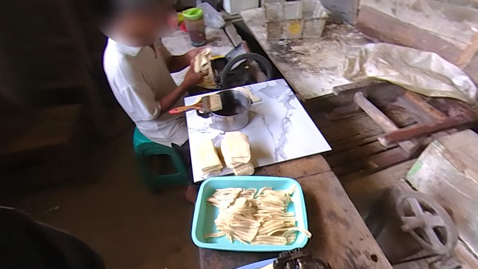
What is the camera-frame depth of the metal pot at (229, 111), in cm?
99.9
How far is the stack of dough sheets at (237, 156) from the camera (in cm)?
83.5
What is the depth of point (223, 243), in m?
0.694
